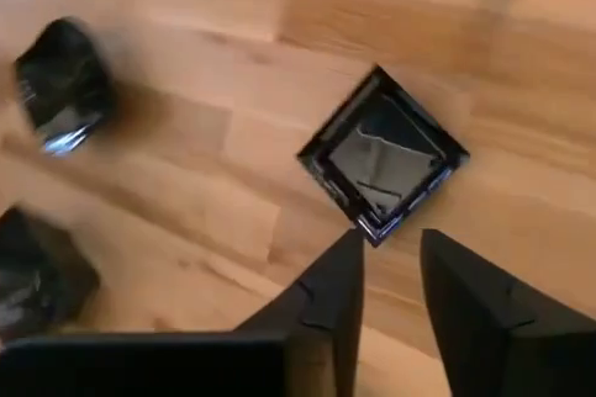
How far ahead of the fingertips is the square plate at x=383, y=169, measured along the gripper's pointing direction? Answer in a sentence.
The approach depth from the fingertips to the square plate at x=383, y=169 is about 8.6 cm.
